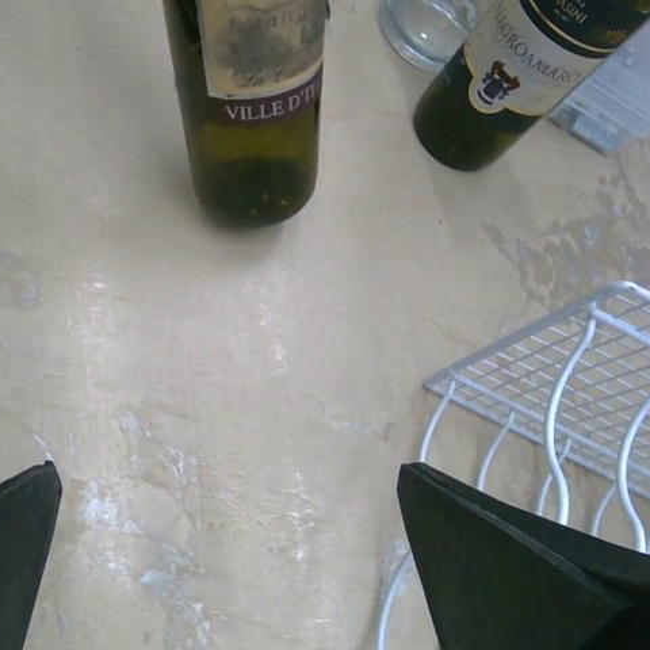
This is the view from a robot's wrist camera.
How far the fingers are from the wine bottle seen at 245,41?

About 18.8 cm.

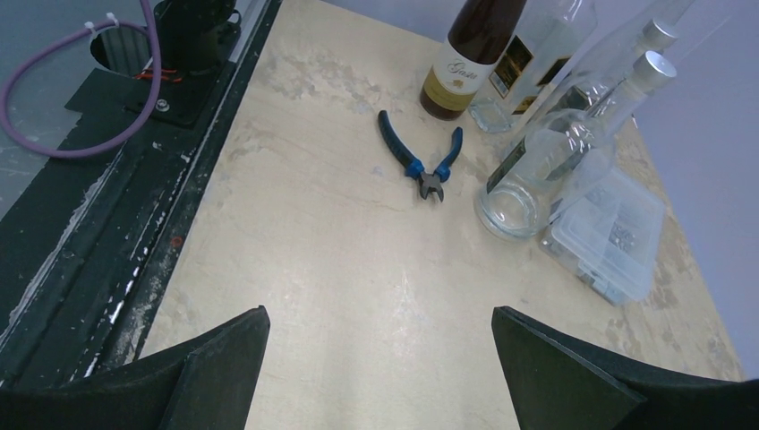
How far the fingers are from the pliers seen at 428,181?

About 34.9 cm.

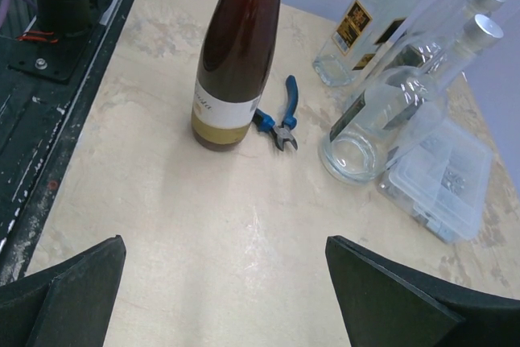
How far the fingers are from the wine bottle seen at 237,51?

About 21.5 cm.

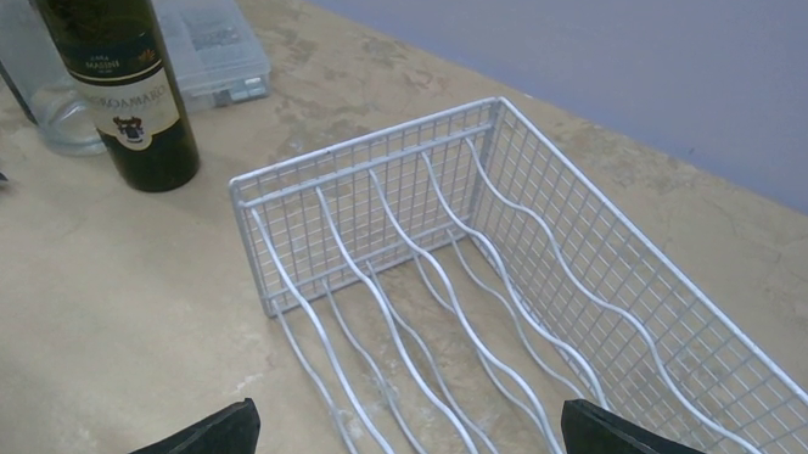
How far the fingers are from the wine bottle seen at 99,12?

About 37.7 cm.

